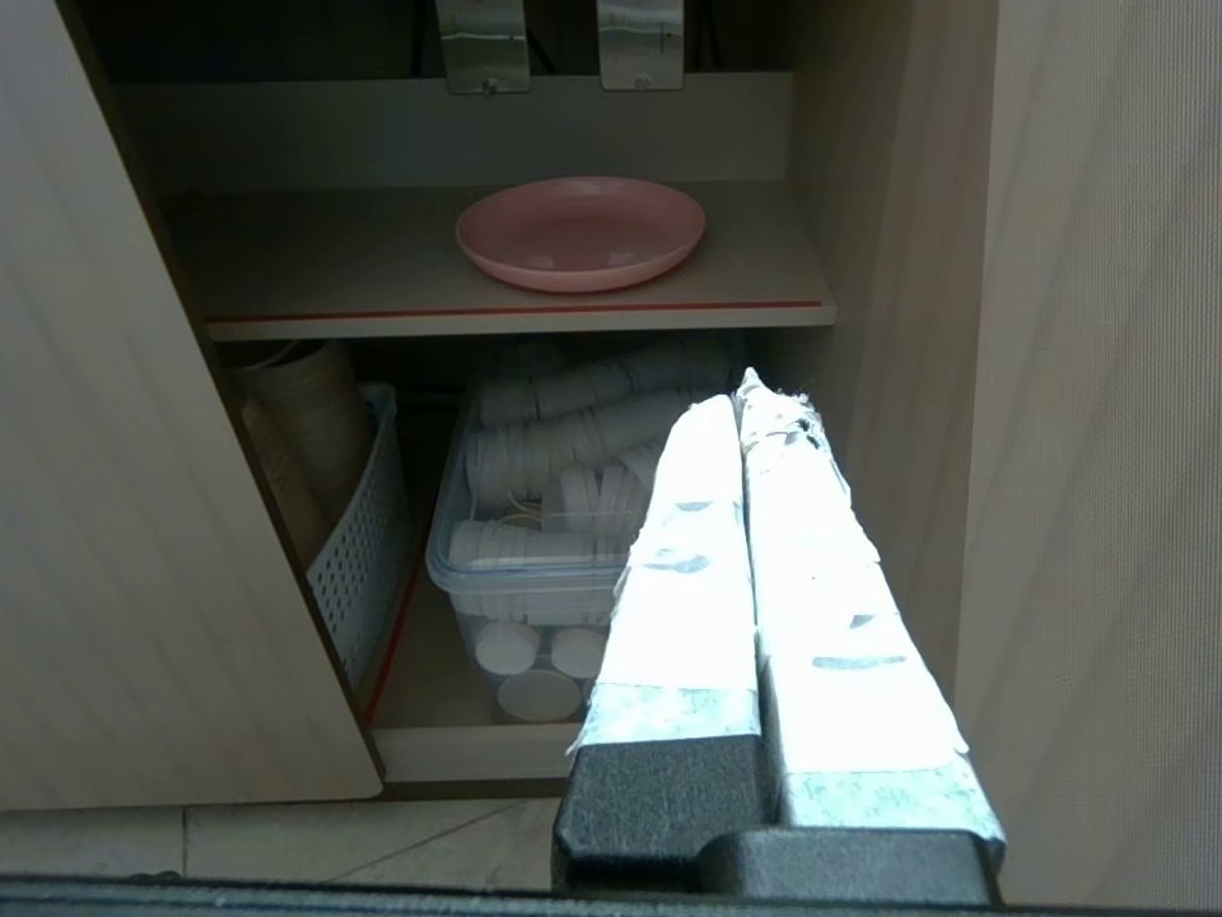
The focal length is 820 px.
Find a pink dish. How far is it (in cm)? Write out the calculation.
Pixel: (581, 233)
Endpoints: (456, 234), (700, 234)
Size in the image = 700 − 456 = 244 px
Real size ≈ 19.4 cm
Distance = focal length × real size ÷ size in the image = 820 × 19.4 ÷ 244 = 65.2 cm
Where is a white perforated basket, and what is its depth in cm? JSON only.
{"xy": [354, 575], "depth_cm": 79.4}
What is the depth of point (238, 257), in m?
0.68
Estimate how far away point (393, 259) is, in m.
0.67
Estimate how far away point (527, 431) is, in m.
0.84
